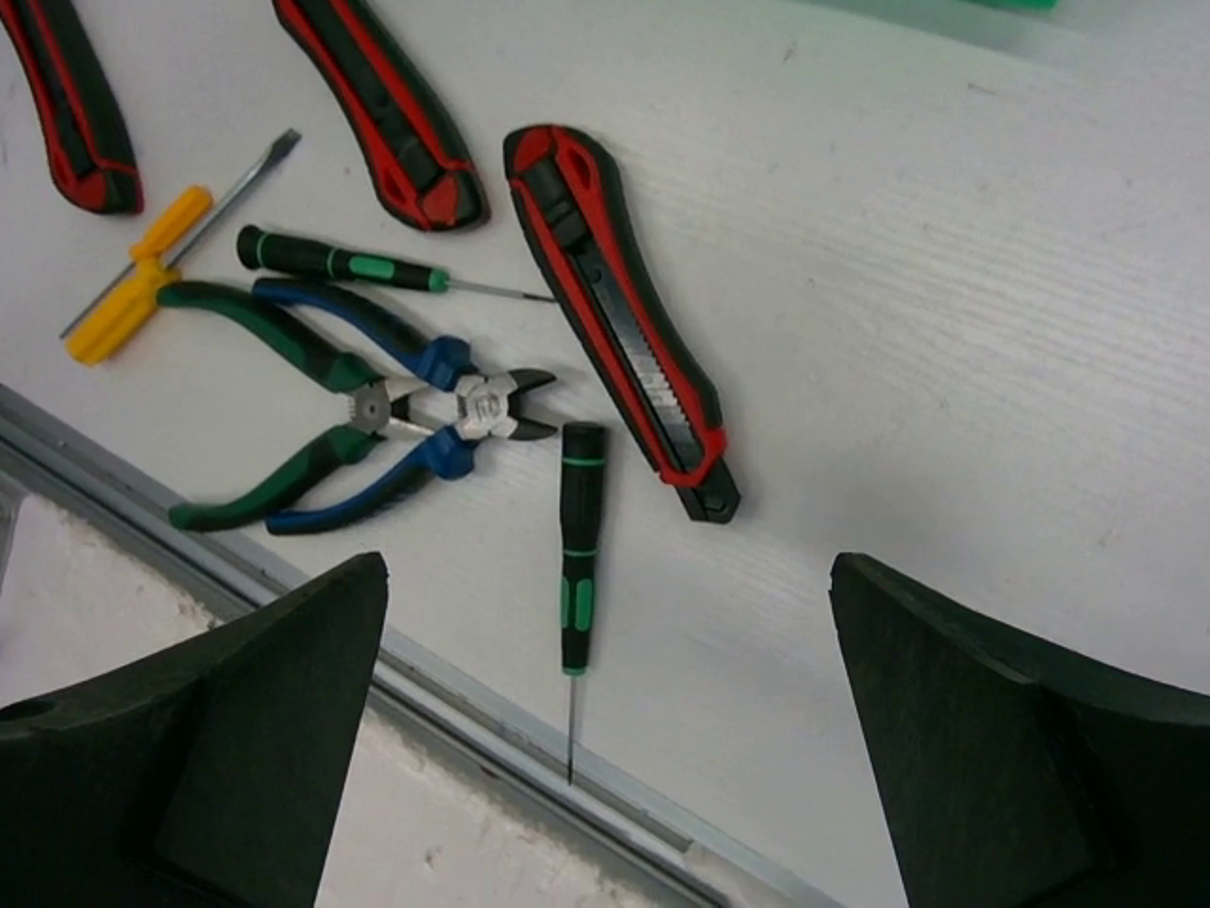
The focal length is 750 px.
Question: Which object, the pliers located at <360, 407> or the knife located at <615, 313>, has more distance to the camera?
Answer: pliers

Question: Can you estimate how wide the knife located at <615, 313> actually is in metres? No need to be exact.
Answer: 0.03

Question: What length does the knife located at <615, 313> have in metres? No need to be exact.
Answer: 0.15

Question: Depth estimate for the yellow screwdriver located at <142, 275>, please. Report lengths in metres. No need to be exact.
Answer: 0.34

